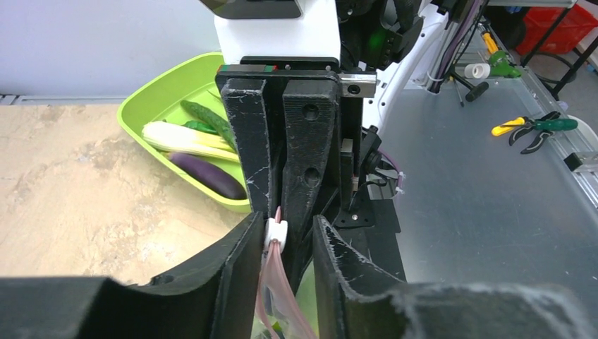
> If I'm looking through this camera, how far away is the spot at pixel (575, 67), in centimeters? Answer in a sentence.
The spot at pixel (575, 67) sits 203.4 centimeters from the camera.
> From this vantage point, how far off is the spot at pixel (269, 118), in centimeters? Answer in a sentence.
Measured from the camera, the spot at pixel (269, 118) is 14.6 centimeters away.
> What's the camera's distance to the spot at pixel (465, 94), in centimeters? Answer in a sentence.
In camera coordinates, the spot at pixel (465, 94) has a depth of 73.4 centimeters.
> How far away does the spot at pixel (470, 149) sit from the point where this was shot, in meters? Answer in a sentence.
The distance between the lens and the spot at pixel (470, 149) is 0.638 meters.
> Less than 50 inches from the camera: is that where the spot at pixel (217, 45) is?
yes
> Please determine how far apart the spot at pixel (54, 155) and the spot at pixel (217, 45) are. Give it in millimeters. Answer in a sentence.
The distance from the spot at pixel (54, 155) to the spot at pixel (217, 45) is 389 millimeters.
